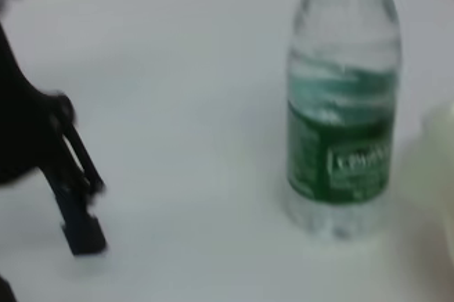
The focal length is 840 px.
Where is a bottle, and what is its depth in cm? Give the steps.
Position in the image: (345, 53)
Opposite edges: (288, 69), (399, 71)
Span in the image = √((399 - 288)² + (71 - 69)²) = 111 px
True span ≈ 5.6 cm
Distance from the camera = focal length · true span / span in the image = 840 · 5.6 / 111 = 42.4 cm
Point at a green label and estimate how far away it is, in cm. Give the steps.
Position in the image: (339, 164)
Opposite edges: (288, 151), (389, 162)
Span in the image = √((389 - 288)² + (162 - 151)²) = 102 px
True span ≈ 5.5 cm
Distance from the camera = focal length · true span / span in the image = 840 · 5.5 / 102 = 45.3 cm
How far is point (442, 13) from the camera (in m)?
0.699
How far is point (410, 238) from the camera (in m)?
0.483
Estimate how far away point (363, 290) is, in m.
0.452
